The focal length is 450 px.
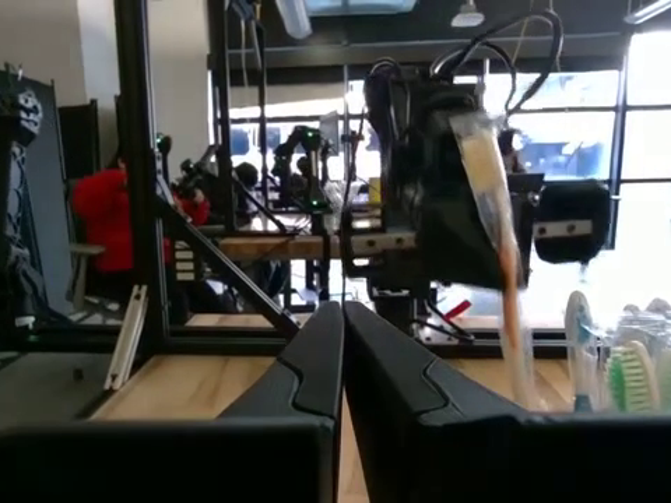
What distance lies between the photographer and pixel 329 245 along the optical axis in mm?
1607

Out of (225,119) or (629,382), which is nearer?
(629,382)

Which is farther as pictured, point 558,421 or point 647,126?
point 647,126

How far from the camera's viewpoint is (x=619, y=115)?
429.7 cm

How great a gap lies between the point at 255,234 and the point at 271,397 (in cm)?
173.5

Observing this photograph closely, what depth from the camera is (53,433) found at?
0.033m

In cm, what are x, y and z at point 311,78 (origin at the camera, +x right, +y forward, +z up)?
(-21.9, 394.4, 150.7)

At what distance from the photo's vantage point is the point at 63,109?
3376 mm

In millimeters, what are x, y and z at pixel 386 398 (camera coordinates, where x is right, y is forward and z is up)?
(8, 72, -23)

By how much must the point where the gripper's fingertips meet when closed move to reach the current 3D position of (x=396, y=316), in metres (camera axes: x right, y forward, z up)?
(0.082, 0.545, -0.075)

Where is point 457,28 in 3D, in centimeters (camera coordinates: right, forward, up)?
(100.2, 378.3, 183.8)

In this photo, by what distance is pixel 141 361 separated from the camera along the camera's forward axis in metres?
0.631

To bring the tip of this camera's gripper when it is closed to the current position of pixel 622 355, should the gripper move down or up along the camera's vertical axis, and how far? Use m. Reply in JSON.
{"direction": "down", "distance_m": 0.025}

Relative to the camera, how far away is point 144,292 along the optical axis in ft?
2.082

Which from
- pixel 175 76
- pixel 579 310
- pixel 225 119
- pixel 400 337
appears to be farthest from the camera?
pixel 175 76

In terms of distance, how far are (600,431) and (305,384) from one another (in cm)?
3.9

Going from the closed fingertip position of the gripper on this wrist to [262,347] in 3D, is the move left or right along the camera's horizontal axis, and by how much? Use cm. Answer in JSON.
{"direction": "left", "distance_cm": 11.0}

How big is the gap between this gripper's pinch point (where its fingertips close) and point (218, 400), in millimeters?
467

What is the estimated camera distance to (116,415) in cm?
49.0

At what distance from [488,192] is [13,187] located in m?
0.699

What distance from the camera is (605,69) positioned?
13.844 ft

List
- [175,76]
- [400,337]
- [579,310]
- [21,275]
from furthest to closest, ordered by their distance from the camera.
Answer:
1. [175,76]
2. [21,275]
3. [579,310]
4. [400,337]

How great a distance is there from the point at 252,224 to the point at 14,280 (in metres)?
1.385

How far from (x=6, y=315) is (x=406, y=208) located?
643 mm

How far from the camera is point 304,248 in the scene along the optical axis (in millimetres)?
1623

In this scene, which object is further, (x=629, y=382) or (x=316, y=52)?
(x=316, y=52)

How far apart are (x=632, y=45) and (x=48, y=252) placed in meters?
5.123
